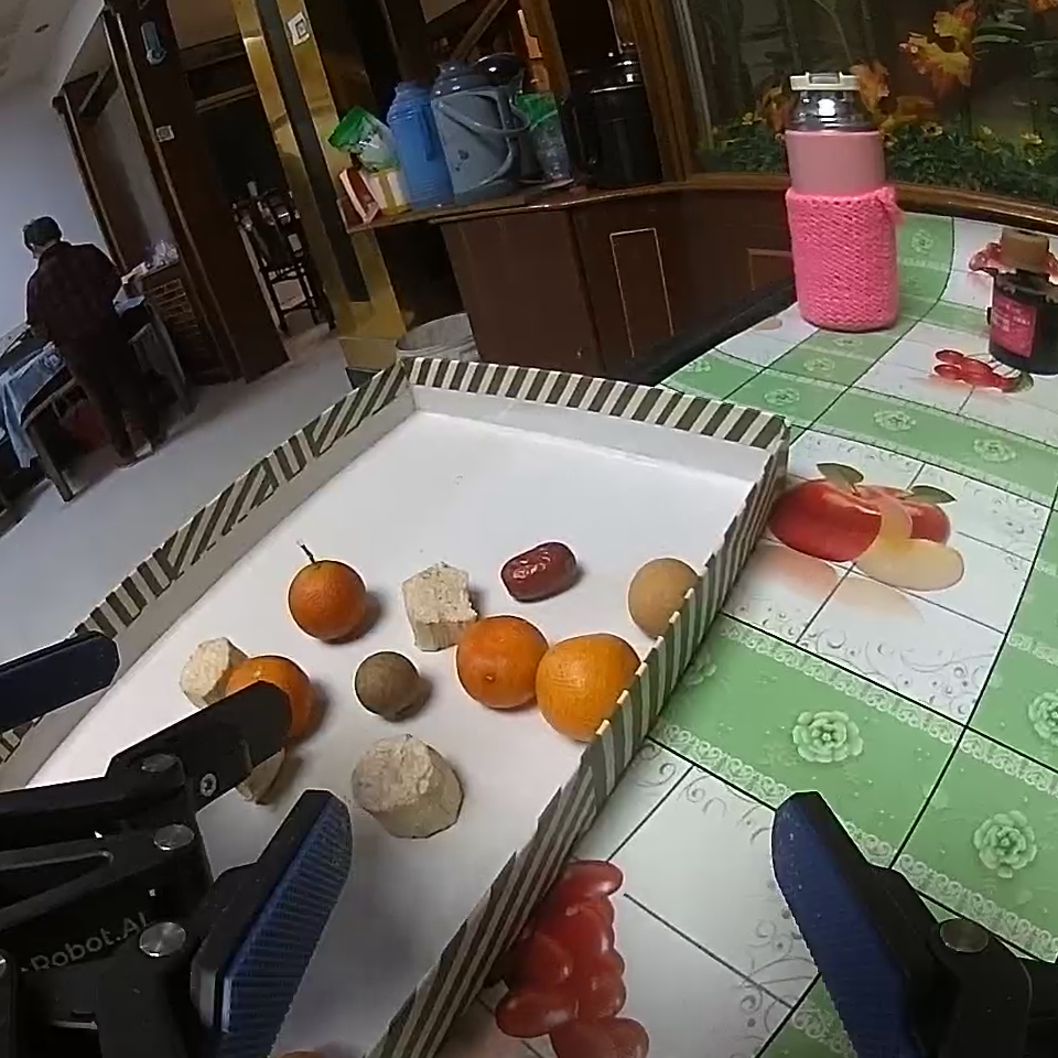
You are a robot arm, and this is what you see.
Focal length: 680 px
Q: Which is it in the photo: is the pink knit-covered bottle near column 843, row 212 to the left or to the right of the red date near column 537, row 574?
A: Right.
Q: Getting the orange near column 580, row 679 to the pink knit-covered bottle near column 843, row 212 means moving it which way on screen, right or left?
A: Right.
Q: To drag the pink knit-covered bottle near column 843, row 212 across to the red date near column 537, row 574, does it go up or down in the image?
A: Down.
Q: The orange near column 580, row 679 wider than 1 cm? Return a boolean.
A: True
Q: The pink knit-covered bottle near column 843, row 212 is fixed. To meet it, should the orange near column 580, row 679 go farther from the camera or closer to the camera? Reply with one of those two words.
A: Farther.
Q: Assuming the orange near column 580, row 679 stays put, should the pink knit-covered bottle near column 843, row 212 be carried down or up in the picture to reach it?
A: Down.
